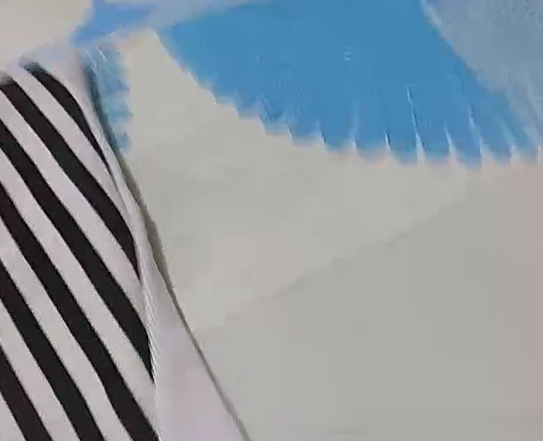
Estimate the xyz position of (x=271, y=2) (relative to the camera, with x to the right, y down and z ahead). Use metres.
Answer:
(0.005, -0.115, 0.318)

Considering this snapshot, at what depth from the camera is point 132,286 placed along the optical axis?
0.706 feet

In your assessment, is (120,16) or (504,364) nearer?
(504,364)

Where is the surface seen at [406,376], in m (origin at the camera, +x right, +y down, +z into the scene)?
(0.048, 0.051, 0.208)

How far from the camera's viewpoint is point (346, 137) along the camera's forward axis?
0.265 metres

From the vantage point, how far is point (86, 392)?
0.195m

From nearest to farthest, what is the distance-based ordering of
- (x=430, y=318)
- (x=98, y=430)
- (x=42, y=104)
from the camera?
(x=98, y=430), (x=430, y=318), (x=42, y=104)

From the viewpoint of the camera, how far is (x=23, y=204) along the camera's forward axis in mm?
234

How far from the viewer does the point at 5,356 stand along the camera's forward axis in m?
0.203

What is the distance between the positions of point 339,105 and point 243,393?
13.6cm

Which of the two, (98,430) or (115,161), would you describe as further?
(115,161)

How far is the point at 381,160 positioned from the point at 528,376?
0.338 feet

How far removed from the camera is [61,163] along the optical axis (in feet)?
0.795

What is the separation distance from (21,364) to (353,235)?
0.131 m

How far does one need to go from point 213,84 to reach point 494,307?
15.6 cm

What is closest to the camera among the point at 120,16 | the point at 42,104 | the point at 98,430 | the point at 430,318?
the point at 98,430

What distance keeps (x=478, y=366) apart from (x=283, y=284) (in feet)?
0.252

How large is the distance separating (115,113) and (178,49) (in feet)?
0.160

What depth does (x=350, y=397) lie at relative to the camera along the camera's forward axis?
205 millimetres

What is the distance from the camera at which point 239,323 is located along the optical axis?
0.723 ft

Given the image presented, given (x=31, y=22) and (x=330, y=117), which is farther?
(x=31, y=22)

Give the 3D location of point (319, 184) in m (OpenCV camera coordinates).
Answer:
(0.019, -0.015, 0.253)

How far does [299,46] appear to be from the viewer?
298 millimetres
